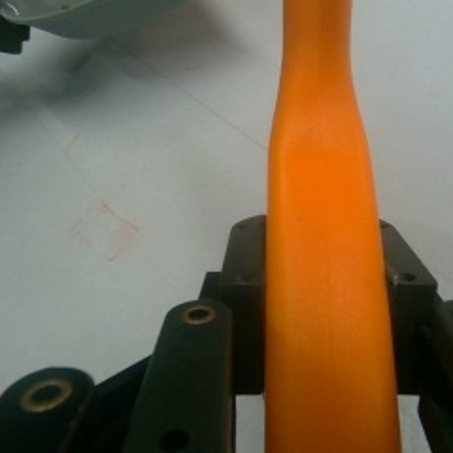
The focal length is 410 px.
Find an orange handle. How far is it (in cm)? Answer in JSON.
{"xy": [331, 374], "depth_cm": 6.9}
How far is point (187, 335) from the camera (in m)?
0.066
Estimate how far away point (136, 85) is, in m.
0.312
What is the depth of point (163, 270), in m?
0.217
